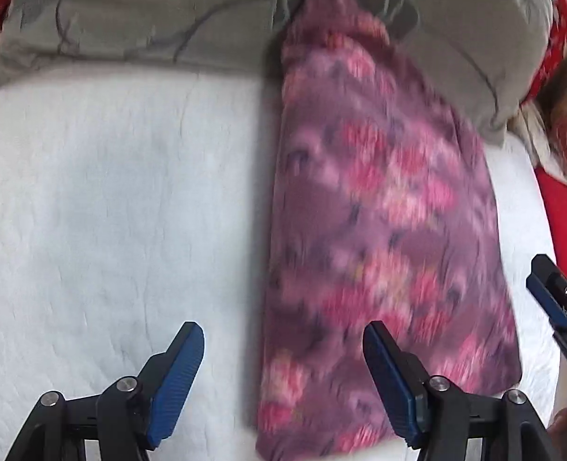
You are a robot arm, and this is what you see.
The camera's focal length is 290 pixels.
Query: Which sits in front relative to the camera, the spot at (348, 57) or the spot at (223, 419)?
Result: The spot at (223, 419)
Query: What's the distance from my viewpoint to the spot at (356, 226)?
Result: 15.0 cm
Query: Between the spot at (230, 47) and the spot at (328, 71), which is at greater depth?
Result: The spot at (230, 47)
Query: Estimate the camera's range to the spot at (366, 241).
Result: 14.9 cm
Query: Range to the spot at (293, 378)?
Result: 12.7 cm
